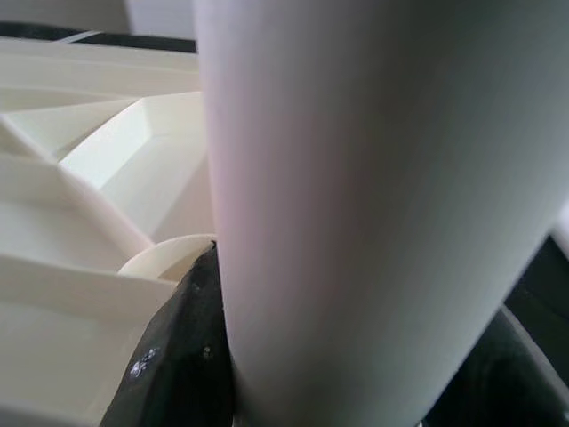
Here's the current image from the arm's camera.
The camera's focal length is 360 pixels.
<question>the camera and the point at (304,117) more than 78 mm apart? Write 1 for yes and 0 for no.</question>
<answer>0</answer>
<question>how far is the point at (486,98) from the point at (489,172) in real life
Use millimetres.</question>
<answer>9</answer>
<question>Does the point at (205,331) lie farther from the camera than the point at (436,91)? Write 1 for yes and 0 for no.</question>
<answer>1</answer>
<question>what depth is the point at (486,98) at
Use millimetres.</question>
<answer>40</answer>
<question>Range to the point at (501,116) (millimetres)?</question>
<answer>41</answer>
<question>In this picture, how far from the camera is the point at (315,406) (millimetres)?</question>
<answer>57</answer>
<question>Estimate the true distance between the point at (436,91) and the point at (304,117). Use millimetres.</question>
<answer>15</answer>
